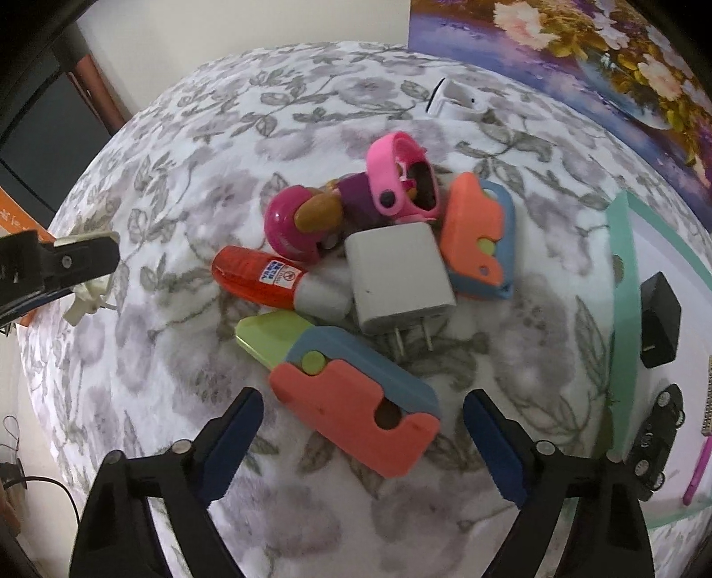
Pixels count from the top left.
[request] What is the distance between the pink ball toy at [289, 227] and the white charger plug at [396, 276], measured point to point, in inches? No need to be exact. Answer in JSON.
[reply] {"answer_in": 2}
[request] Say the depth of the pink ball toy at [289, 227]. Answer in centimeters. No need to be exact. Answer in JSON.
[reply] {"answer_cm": 12}
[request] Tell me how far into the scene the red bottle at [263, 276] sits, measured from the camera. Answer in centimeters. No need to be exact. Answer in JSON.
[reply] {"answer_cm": 12}
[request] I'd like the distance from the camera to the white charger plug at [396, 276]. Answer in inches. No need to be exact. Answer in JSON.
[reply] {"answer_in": 4}
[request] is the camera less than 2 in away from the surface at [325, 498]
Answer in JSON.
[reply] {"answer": false}
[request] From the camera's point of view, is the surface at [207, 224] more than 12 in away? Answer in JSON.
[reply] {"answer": false}
